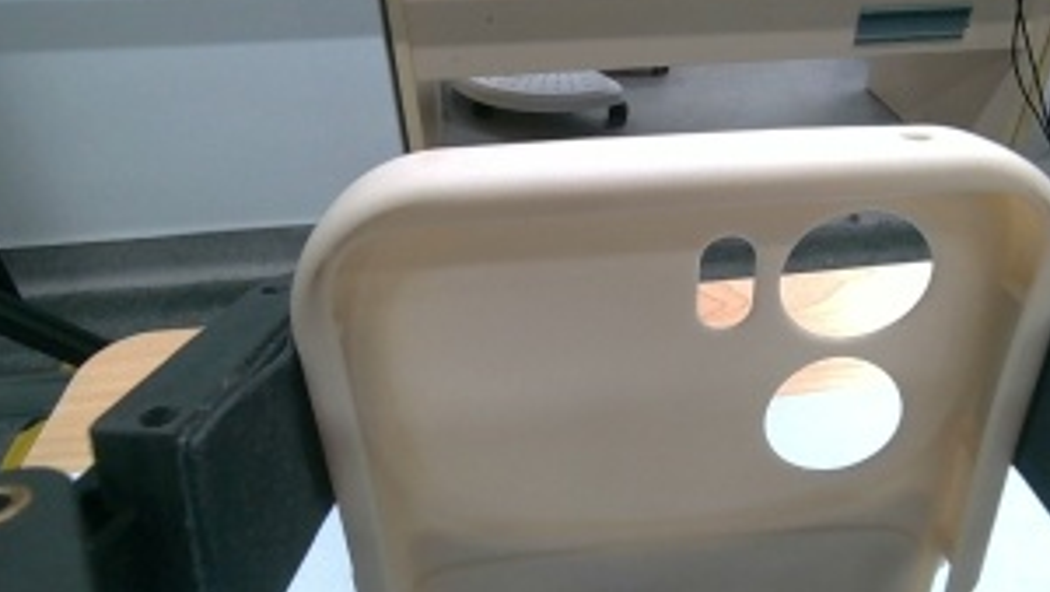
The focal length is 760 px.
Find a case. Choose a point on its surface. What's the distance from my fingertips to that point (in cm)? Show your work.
Where the fingertips would meet: pixel (662, 305), depth ≈ 11.4 cm
Case: pixel (593, 534), depth ≈ 9.2 cm
Ahead = object depth − fingertip depth = 9.2 − 11.4 = -2.2 cm
Right of the fingertips ≈ -1.0 cm
Down from the fingertips ≈ 2.6 cm
Straight-line distance = √(ahead² + right² + down²) = √((-2.2)² + (-1.0)² + 2.6²) = 3.5 cm
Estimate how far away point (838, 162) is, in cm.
7.1
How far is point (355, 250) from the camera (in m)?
0.07
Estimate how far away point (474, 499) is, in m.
0.09
